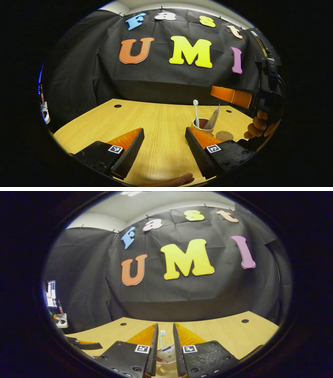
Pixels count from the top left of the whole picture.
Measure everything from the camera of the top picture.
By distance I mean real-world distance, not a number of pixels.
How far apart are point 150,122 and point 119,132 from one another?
0.471 ft

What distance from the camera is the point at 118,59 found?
0.54 meters

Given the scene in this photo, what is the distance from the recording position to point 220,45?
0.48 meters

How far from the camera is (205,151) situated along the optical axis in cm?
6.6

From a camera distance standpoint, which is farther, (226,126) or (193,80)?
(193,80)

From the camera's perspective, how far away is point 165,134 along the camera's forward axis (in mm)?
265

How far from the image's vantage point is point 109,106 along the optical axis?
0.43 meters

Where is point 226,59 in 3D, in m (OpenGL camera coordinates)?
(0.513, 0.347, -0.502)

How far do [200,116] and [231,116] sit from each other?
240 mm

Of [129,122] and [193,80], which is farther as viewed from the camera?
[193,80]

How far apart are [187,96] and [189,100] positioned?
0.04 metres

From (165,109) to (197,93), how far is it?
0.27 m

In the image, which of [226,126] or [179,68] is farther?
[179,68]

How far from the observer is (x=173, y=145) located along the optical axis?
8.45 inches

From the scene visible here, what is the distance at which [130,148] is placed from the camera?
75mm

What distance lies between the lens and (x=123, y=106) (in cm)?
46.1

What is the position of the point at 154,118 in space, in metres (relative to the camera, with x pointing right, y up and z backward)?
(-0.053, -0.123, -0.366)

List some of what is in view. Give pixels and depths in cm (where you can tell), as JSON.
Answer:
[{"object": "brownish cup", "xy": [202, 124], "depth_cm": 24.5}, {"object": "round coaster", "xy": [224, 135], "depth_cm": 23.3}, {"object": "wooden desktop", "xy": [155, 117], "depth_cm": 38.4}, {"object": "toothpaste tube", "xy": [214, 118]}, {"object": "white toothbrush", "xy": [196, 110]}]
